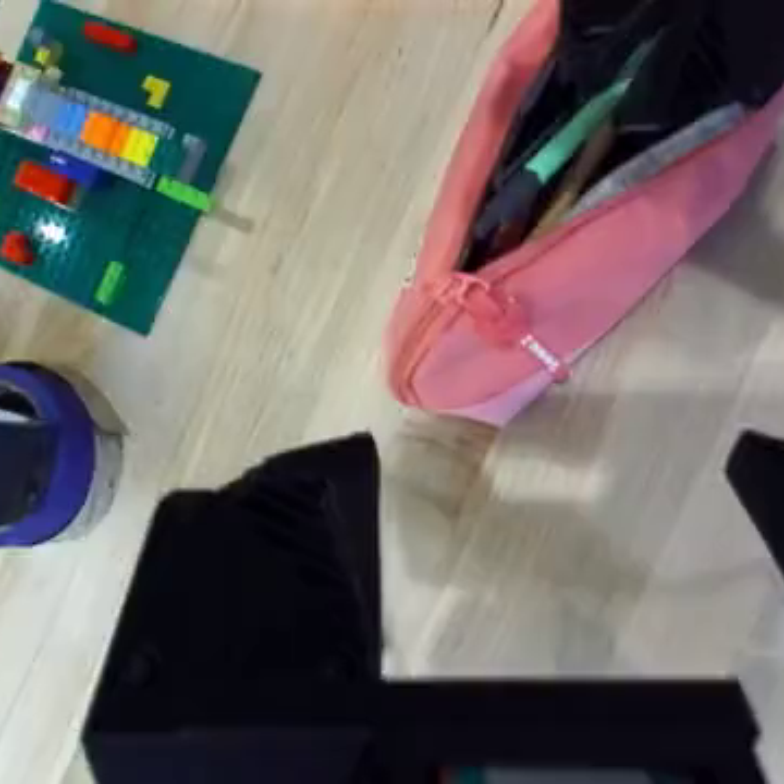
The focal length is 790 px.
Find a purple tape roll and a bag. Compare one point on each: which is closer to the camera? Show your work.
Purple tape roll: pixel (25, 384), depth: about 40.6 cm
Bag: pixel (504, 308), depth: about 30.3 cm
Depths: 30.3 < 40.6
Closer to the camera: bag
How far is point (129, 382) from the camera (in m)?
0.448
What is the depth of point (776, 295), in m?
0.361
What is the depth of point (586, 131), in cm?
30.4
